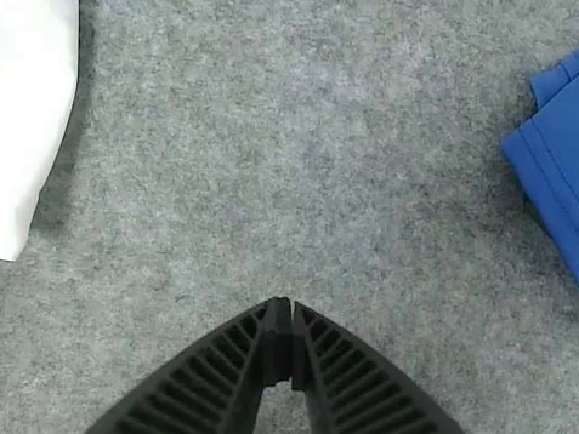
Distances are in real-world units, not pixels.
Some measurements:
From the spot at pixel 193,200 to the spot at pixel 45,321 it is 8.5cm.
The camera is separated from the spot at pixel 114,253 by 25.7cm.
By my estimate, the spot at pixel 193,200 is 25.9cm from the camera.
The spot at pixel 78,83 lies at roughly 26.3cm from the camera.
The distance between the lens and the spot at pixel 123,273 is 25.6cm.
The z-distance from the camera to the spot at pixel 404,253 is 25.9cm.
